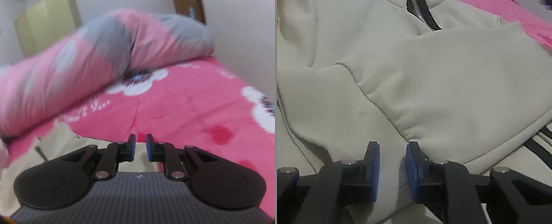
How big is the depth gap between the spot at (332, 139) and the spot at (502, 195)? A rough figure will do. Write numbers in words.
six centimetres
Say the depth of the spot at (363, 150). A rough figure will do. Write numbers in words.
fifteen centimetres
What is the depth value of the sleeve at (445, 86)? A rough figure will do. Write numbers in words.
twenty-two centimetres
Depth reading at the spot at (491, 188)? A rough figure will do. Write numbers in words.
ten centimetres
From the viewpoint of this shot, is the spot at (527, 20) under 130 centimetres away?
yes
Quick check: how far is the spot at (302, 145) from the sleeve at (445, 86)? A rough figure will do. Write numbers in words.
thirteen centimetres
